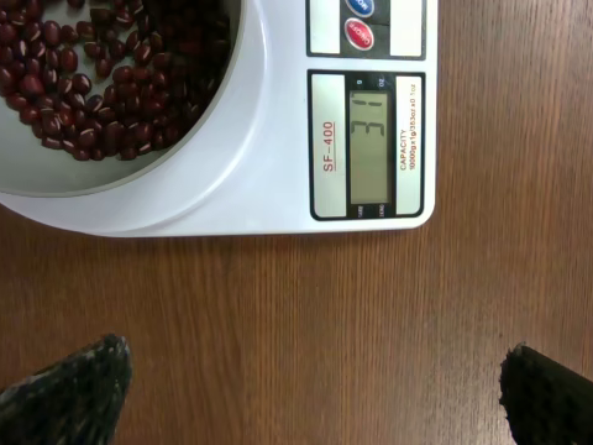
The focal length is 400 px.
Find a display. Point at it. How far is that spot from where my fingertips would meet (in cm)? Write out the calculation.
Where the fingertips would meet: pixel (319, 365), depth ≈ 9.5 cm
Display: pixel (370, 179), depth ≈ 19.1 cm
Ahead = object depth - fingertip depth = 19.1 - 9.5 = 9.6 cm
Right of the fingertips ≈ 2.3 cm
Down from the fingertips ≈ -5.5 cm
Distance = √(ahead² + right² + down²) = √(9.6² + 2.3² + (-5.5)²) = 11.3 cm
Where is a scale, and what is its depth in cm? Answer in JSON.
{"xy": [304, 160], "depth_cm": 18.5}
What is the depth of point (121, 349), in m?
0.094
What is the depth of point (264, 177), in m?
0.183
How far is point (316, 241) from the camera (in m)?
0.213
